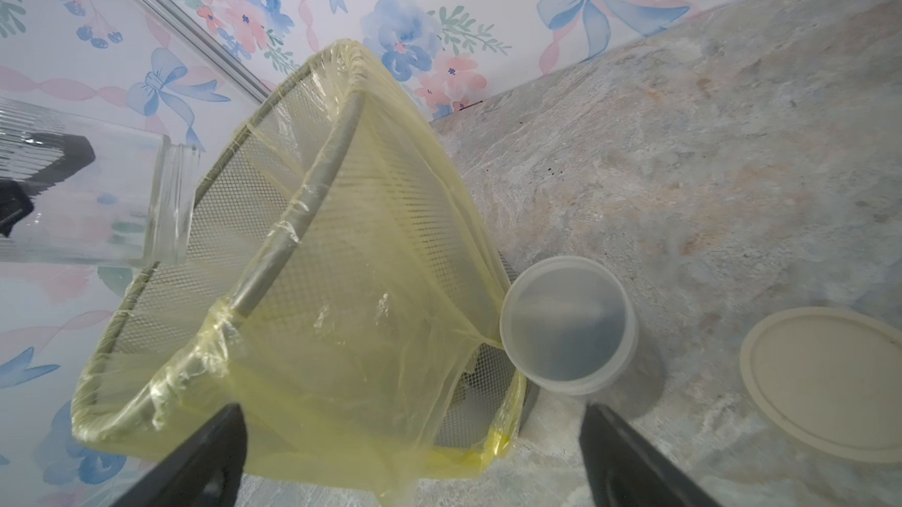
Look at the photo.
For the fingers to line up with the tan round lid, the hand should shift 24.0 cm to the right.
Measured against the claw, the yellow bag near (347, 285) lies left.
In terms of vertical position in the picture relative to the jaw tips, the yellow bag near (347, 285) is further up.
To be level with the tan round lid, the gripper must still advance 8.0 cm.
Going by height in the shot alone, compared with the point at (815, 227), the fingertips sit lower.
